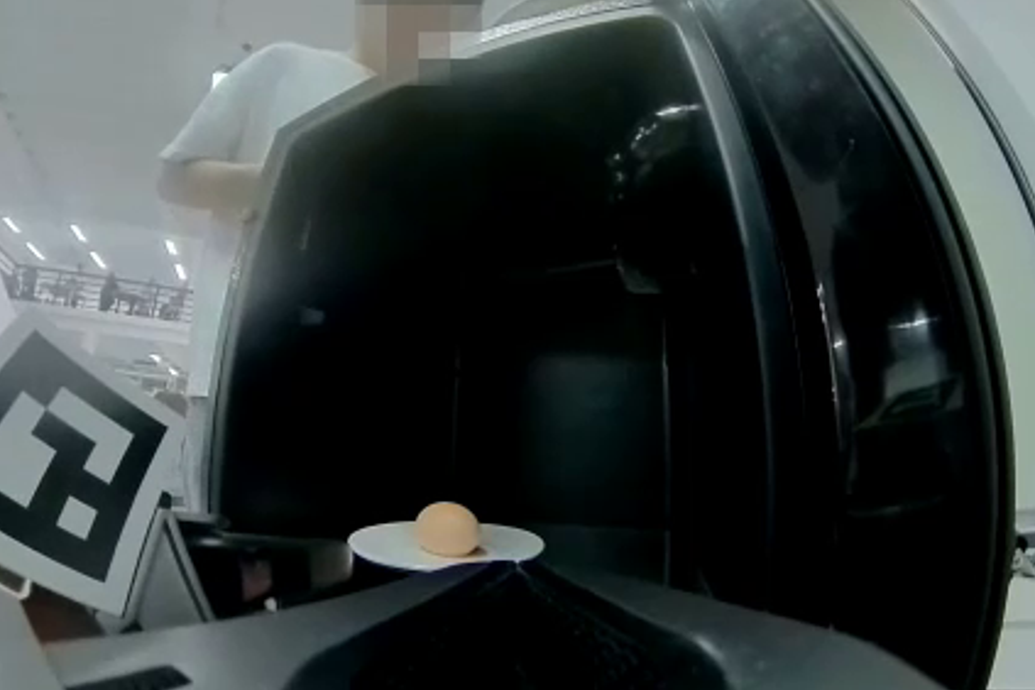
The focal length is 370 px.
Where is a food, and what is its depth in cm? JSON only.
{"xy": [448, 532], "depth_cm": 25.8}
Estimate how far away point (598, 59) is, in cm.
19.2
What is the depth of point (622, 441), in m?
0.411
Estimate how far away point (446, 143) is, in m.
0.269
